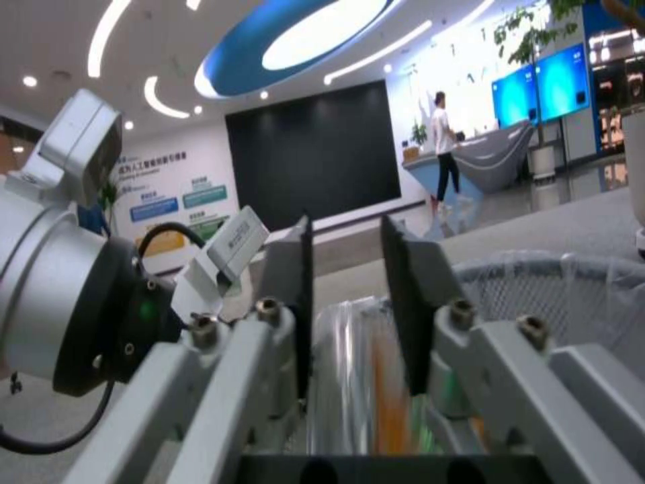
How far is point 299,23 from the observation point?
16.484 ft

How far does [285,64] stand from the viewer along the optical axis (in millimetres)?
5969

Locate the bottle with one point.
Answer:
(363, 396)
